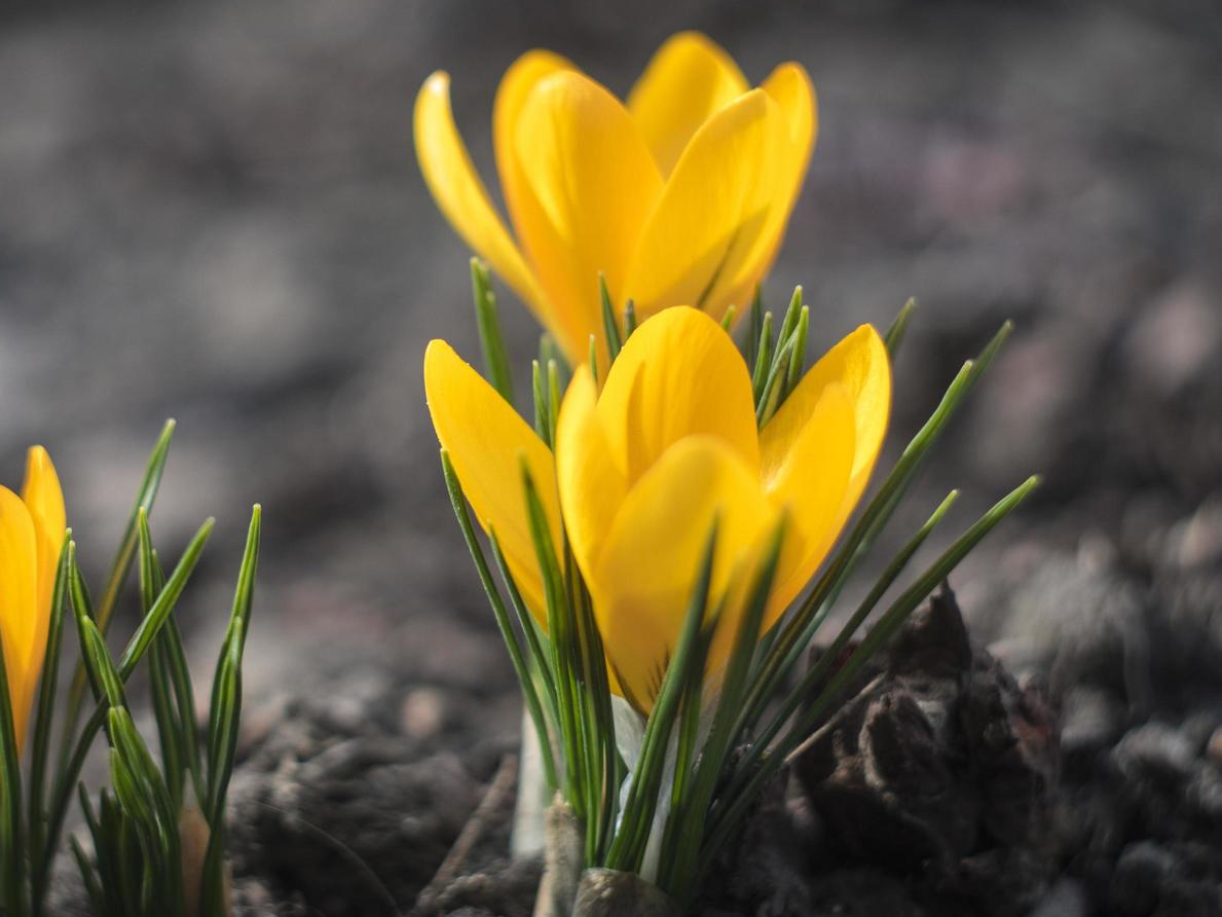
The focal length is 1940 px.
[INFO] the narrow grass-like leaf located at x=857, y=663 depth from viewpoint: 20.0 cm
